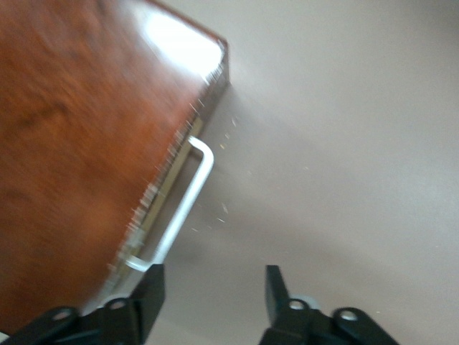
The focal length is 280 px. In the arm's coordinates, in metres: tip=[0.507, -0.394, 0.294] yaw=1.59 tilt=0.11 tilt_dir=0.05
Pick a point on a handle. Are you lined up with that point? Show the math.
Handle: at (134, 262)
Spot straight below the gripper: (224, 176)
Gap right in the picture ~ -0.102 m
Gap up in the picture ~ -0.066 m
Picture right, in the arm's axes = (cos(yaw), sin(yaw)) = (cos(1.59), sin(1.59)) = (-0.019, 1.000)
Picture up, in the arm's axes = (-sin(yaw), cos(yaw)) = (-1.000, -0.019)
Move = gap right * picture right + gap up * picture up = -0.102 * (-0.019, 1.000) + (-0.066) * (-1.000, -0.019) = (0.068, -0.101) m
Goal = tip + move = (0.507, -0.394) + (0.068, -0.101) = (0.575, -0.495) m
Length of the move = sqrt(0.068**2 + (-0.101)**2) = 0.122 m
Lined up (within 0.02 m)? 0.122 >= 0.02, so no
